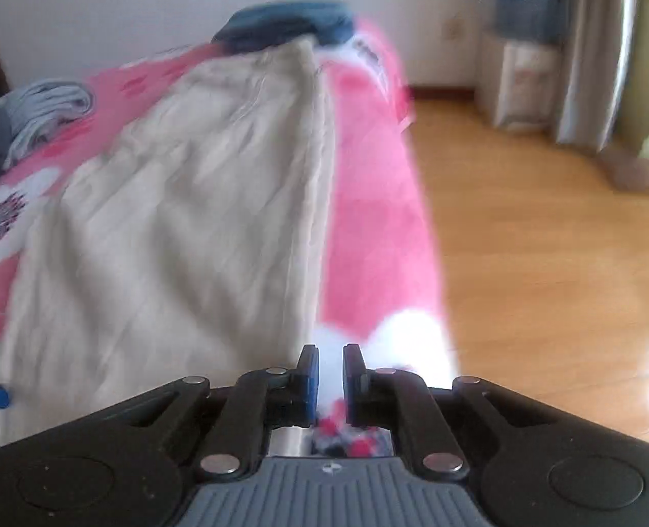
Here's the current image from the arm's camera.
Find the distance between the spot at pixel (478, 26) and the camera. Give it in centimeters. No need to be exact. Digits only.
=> 120
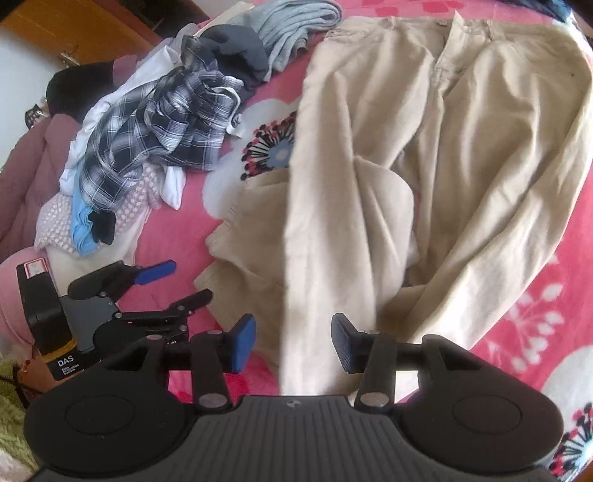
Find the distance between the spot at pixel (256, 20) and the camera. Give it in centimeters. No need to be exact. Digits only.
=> 32
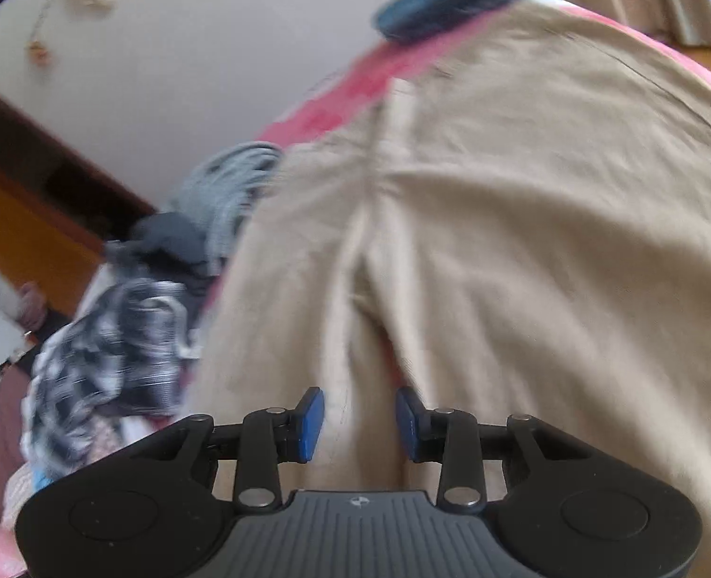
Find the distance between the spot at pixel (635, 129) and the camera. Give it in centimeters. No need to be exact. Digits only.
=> 11
